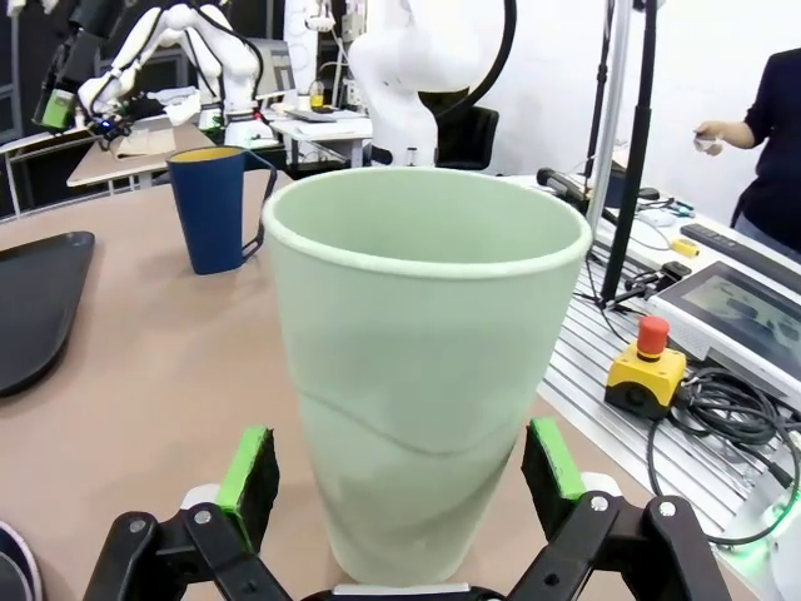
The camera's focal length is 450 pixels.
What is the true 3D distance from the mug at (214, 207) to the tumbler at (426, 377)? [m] 0.364 meters or so.
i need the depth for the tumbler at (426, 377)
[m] Roughly 0.095 meters from the viewpoint.
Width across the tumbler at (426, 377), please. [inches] Roughly 2.7 inches.
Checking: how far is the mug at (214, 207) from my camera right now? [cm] Looks like 39.3 centimeters.
